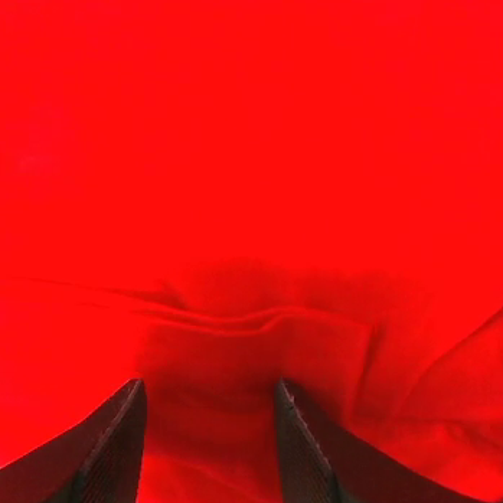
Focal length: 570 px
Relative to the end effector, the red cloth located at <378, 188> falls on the right.
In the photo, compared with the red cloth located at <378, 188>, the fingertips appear lower.
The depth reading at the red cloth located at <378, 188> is 5 inches.
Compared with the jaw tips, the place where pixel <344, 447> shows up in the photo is lower.
